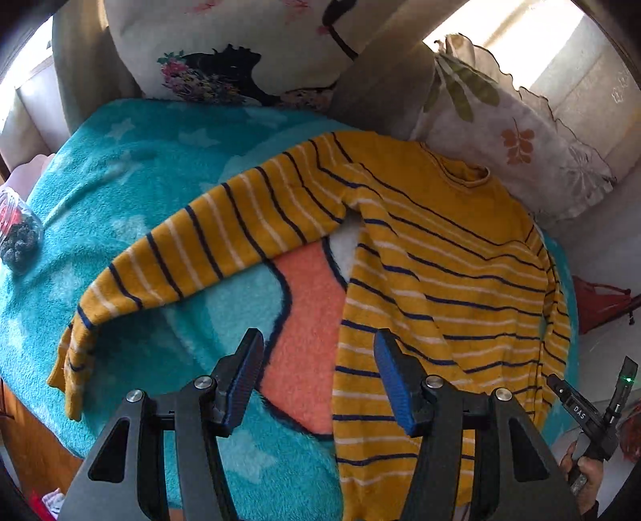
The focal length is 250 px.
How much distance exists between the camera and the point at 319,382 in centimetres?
18.8

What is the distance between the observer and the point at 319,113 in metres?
0.327

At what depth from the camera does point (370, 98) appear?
32.4cm

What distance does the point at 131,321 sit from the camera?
165 mm

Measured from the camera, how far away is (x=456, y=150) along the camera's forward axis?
0.319 m

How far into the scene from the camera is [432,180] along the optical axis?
31.7cm

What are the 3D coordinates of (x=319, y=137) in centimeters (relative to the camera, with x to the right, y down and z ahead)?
(0.1, -15.8, 26.6)

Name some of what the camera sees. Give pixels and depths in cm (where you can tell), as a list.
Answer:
- sweater [441,281]: 25.3 cm
- bag [18,237]
- blanket [120,192]: 20.2 cm

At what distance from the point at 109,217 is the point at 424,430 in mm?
307

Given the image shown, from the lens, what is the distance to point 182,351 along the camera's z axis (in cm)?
17.0

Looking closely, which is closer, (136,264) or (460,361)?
(136,264)

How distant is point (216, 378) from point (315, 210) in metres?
0.196

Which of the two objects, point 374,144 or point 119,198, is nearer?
point 119,198

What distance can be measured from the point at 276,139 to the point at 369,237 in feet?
0.575

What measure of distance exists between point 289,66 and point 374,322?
0.292 metres

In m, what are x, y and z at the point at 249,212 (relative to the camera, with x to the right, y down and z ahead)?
(-0.064, -0.052, 0.216)

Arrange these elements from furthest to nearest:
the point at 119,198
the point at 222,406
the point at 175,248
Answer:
1. the point at 119,198
2. the point at 175,248
3. the point at 222,406

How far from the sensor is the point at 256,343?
104mm
